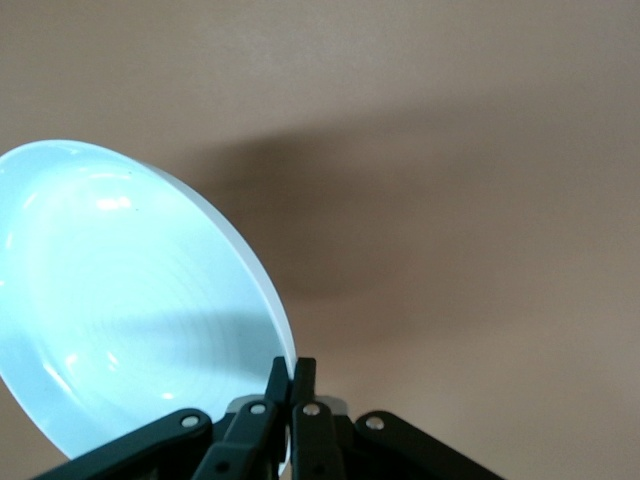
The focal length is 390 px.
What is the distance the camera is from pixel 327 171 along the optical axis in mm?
433

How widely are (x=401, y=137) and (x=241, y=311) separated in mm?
315

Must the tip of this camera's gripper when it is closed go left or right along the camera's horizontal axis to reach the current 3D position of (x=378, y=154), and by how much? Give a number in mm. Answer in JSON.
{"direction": "right", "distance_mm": 72}

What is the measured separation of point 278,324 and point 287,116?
1.035 feet

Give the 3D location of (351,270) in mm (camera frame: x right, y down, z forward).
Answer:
(36, 36, 480)

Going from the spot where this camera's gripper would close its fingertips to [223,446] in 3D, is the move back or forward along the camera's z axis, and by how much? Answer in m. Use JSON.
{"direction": "back", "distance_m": 0.068}

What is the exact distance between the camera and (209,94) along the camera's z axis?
0.403 meters

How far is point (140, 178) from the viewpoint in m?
0.155

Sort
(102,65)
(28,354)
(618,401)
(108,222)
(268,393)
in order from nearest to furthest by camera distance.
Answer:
(268,393) < (108,222) < (28,354) < (102,65) < (618,401)

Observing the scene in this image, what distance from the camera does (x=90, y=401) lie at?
0.201m

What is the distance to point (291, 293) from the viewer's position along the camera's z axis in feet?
1.614

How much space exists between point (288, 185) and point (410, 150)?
5.54 inches

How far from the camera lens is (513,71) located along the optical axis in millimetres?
395

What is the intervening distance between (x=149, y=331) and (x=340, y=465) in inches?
5.17

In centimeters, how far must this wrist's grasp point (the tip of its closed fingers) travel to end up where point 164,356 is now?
7.1

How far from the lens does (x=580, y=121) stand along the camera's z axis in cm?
41.4

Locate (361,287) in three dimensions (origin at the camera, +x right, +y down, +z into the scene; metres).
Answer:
(0.049, 0.058, 0.489)

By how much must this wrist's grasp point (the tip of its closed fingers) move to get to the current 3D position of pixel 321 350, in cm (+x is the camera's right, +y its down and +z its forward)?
(0.9, 8.8, 36.1)

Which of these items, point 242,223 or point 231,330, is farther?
point 242,223

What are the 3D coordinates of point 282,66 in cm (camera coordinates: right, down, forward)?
(-4.1, -17.9, 39.3)

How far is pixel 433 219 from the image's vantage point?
456 mm

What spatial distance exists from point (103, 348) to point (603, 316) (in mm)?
576

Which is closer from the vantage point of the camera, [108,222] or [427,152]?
[108,222]

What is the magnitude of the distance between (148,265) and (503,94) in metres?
0.390

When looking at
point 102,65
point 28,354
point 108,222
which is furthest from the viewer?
point 102,65

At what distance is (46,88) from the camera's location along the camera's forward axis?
40.0cm

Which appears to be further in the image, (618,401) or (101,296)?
(618,401)
